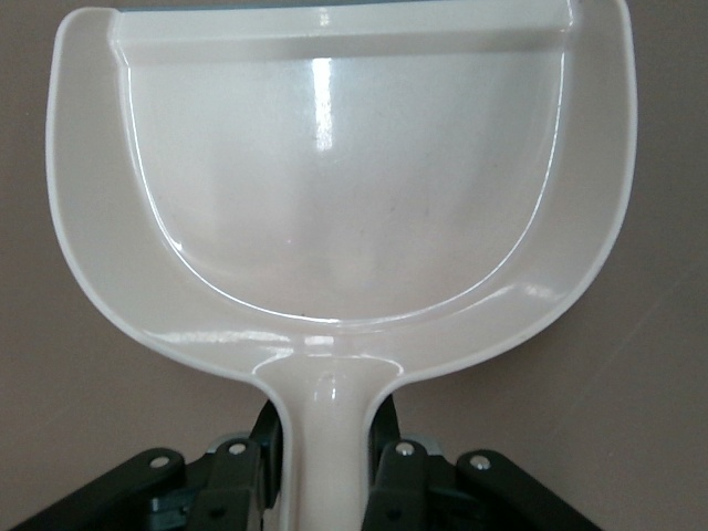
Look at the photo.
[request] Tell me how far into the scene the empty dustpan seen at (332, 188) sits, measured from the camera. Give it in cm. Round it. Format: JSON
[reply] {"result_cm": 20}
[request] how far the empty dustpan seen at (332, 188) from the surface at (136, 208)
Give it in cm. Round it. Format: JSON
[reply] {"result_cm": 9}
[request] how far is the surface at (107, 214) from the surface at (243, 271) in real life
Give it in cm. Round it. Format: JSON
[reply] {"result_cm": 6}
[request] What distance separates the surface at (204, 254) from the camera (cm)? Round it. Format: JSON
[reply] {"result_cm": 20}
